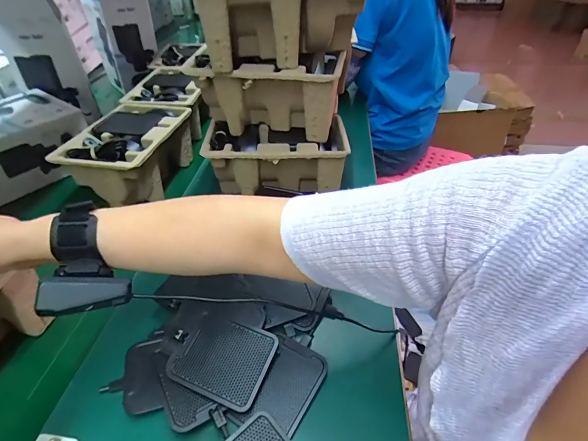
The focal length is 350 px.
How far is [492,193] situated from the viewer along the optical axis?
0.687 feet

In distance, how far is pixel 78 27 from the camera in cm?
109.6

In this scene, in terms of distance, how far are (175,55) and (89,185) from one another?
1.646 feet

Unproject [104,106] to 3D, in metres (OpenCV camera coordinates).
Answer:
(-0.677, -0.408, 1.248)

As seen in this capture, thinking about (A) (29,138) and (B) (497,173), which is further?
(A) (29,138)

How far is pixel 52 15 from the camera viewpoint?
66.1 centimetres

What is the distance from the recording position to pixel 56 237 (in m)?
0.290

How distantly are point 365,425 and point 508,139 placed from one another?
1.795 m

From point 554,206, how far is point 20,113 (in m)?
0.789

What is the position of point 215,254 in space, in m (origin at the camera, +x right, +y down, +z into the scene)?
(-0.071, 0.031, 0.315)

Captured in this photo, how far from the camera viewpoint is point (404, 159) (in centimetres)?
103.0

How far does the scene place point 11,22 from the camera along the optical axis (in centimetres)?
65.8

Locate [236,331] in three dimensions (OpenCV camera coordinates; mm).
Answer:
(-62, 121, 380)

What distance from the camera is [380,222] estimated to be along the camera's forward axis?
0.250m

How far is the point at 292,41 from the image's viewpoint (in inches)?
17.90

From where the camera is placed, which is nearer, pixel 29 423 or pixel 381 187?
pixel 381 187

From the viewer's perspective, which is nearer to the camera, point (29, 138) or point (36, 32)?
point (29, 138)

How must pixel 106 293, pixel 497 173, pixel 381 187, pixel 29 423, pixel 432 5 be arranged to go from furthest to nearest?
1. pixel 432 5
2. pixel 29 423
3. pixel 106 293
4. pixel 381 187
5. pixel 497 173

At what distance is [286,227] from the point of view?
0.292 m

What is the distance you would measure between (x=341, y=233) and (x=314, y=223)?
0.024 meters

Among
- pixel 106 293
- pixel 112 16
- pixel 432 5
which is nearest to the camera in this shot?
pixel 106 293

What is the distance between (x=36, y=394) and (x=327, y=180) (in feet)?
1.576

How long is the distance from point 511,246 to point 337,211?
0.119m
